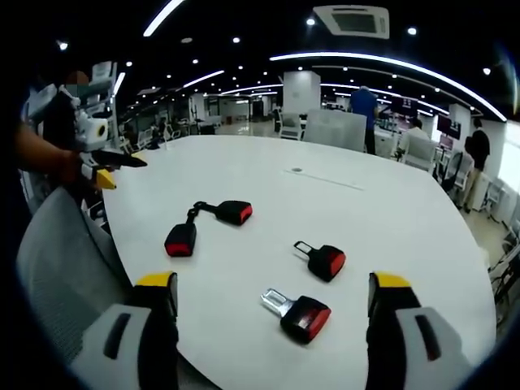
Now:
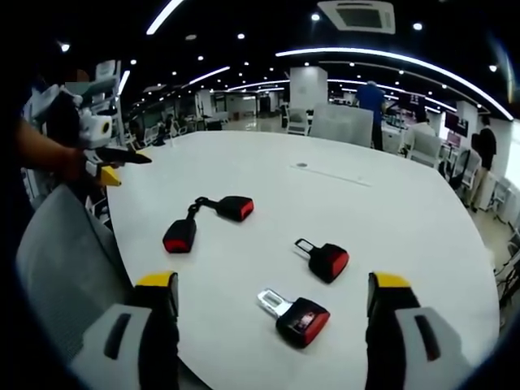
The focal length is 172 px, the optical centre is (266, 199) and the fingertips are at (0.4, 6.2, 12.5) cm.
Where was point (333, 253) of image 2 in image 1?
[331, 254]
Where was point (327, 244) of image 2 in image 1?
[324, 246]
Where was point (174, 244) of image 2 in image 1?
[175, 248]
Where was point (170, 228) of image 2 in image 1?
[170, 232]
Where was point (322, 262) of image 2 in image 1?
[320, 262]
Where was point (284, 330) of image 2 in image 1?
[289, 327]
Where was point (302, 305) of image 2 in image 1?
[305, 303]
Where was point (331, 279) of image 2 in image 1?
[330, 278]
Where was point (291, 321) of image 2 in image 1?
[295, 318]
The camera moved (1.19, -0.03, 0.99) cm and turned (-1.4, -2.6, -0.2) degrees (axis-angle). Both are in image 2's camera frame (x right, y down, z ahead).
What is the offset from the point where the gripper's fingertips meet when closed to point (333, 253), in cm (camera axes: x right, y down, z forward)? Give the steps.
Same point in image 1: (331, 254)
Lens distortion: small
With the camera's turn undone = (331, 254) rotated by (1.4, 2.6, 0.2) degrees = (339, 251)
Parallax in x = 339 - 333 = 6 px, too small to triangulate
Estimated depth ≈ 21.6 cm
Right of the camera ≈ 9.3 cm
Down from the camera ≈ 7.5 cm
From the fingertips = (right, down, depth) - fingertips = (9.3, 7.5, 21.6) - (0.4, 6.2, 12.5) = (8.9, 1.3, 9.1) cm
Would the fingertips close on that exact spot? no
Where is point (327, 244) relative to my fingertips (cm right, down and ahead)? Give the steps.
Same point in image 1: (324, 246)
Lens distortion: small
With the camera's turn undone = (324, 246) rotated by (1.4, 2.6, 0.2) degrees = (332, 242)
Parallax in x = 332 - 327 = 5 px, too small to triangulate
Estimated depth ≈ 23.8 cm
Right of the camera ≈ 9.0 cm
Down from the camera ≈ 6.7 cm
From the fingertips = (right, down, depth) - fingertips = (9.0, 6.7, 23.8) - (0.4, 6.2, 12.5) = (8.6, 0.5, 11.3) cm
Would the fingertips close on that exact spot? no
